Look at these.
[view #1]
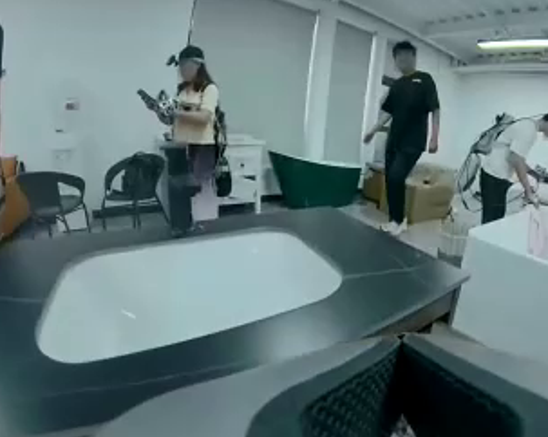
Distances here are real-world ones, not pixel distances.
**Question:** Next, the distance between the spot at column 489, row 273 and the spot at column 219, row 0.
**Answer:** Approximately 367 cm

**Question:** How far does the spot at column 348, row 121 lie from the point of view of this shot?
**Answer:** Approximately 391 cm

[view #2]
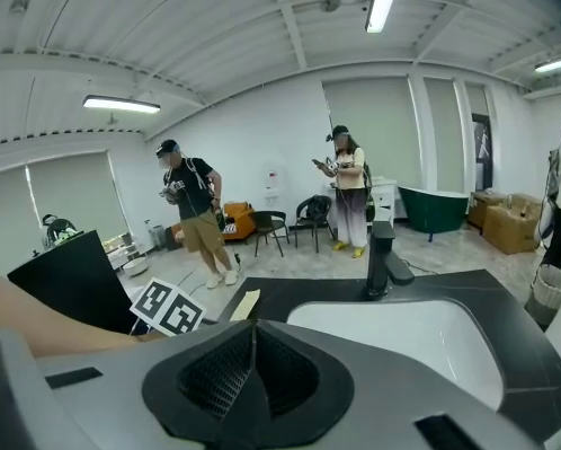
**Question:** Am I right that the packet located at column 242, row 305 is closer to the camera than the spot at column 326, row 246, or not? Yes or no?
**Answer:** Yes

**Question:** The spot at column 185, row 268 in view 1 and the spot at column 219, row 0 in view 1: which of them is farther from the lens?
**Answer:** The spot at column 219, row 0 in view 1

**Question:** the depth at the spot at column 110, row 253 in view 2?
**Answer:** Approximately 250 cm

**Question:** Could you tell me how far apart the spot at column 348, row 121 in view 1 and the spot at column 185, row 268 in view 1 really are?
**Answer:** Approximately 390 cm

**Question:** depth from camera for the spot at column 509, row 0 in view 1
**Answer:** Approximately 185 cm

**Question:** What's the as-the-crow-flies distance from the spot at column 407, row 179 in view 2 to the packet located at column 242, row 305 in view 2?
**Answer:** Approximately 347 cm

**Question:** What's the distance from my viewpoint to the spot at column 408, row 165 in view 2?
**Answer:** Approximately 265 cm

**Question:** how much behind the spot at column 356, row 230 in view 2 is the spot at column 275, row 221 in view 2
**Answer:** Approximately 53 cm

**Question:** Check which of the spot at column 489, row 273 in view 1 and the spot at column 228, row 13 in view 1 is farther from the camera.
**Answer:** The spot at column 228, row 13 in view 1

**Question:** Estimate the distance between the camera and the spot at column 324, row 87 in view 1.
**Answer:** Approximately 349 cm

